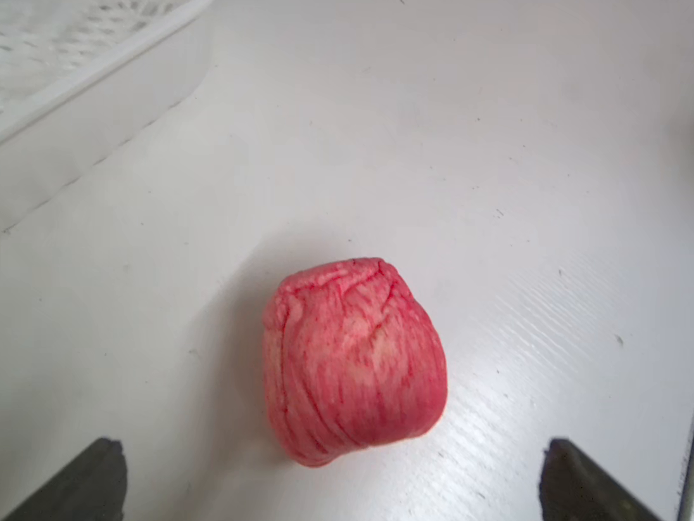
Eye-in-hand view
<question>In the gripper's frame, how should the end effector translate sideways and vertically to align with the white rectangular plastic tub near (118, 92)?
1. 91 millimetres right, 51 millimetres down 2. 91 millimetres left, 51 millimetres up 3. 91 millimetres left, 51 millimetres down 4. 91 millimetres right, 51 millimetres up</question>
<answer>2. 91 millimetres left, 51 millimetres up</answer>
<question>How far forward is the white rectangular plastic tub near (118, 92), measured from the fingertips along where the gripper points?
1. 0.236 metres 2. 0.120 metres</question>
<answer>2. 0.120 metres</answer>
